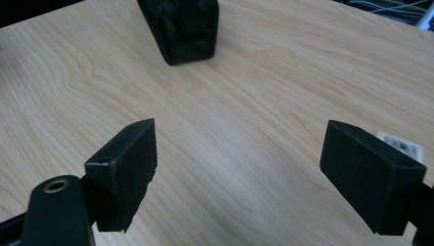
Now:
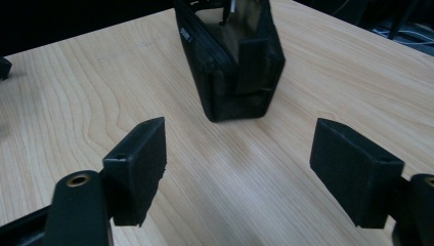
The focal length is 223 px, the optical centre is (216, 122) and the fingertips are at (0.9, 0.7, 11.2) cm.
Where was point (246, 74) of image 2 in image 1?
[187, 17]
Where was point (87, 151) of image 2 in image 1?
[70, 96]
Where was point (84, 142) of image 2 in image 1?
[66, 91]
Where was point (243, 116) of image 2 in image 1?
[195, 58]
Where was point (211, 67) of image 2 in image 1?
[160, 13]
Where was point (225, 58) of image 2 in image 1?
[170, 6]
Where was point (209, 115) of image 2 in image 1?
[167, 60]
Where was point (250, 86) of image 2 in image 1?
[193, 28]
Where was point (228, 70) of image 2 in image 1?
[174, 15]
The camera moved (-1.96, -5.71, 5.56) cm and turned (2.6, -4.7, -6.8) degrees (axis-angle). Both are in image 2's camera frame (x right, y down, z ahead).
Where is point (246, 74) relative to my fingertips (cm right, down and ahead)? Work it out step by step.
Same point in image 1: (187, 17)
Lens distortion: small
Corrected for the turn = (187, 17) rotated by (-2.6, 4.7, 6.8) degrees = (217, 28)
Parallax in y = 28 - 74 = -46 px
Pixels from centre = 28 - 122 = -94 px
Depth = (focal length * move down - pixels from centre * move ahead) / parallax = (223 * (-5.71) - (-94) * 5.56) / (-46) = (-1273.33 - (-522.64)) / (-46) = -750.69 / (-46) = 16.3 cm
Right of the camera = (x - centre x) * depth / focal length = (246 - 216) * 16.3 / 223 = 2.2 cm
Down from the camera = (y - centre y) * depth / focal length = (74 - 122) * 16.3 / 223 = -3.5 cm
Offset = (right, down, depth) - fingertips = (2.2, -3.5, 16.3) - (0.9, 0.7, 11.2) = (1.3, -4.2, 5.1) cm
Would the fingertips close on that exact spot? no
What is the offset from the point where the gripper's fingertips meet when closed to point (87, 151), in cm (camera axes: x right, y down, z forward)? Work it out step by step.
Same point in image 1: (70, 96)
Lens distortion: small
Corrected for the turn = (70, 96) rotated by (-2.6, 4.7, 6.8) degrees = (99, 92)
Parallax in y = 92 - 151 = -59 px
Pixels from centre = 92 - 122 = -30 px
Depth = (focal length * move down - pixels from centre * move ahead) / parallax = (223 * (-5.71) - (-30) * 5.56) / (-59) = (-1273.33 - (-166.8)) / (-59) = -1106.53 / (-59) = 18.8 cm
Right of the camera = (x - centre x) * depth / focal length = (87 - 216) * 18.8 / 223 = -10.9 cm
Down from the camera = (y - centre y) * depth / focal length = (151 - 122) * 18.8 / 223 = 2.4 cm
Offset = (right, down, depth) - fingertips = (-10.9, 2.4, 18.8) - (0.9, 0.7, 11.2) = (-11.8, 1.7, 7.6) cm
Would the fingertips close on that exact spot? no
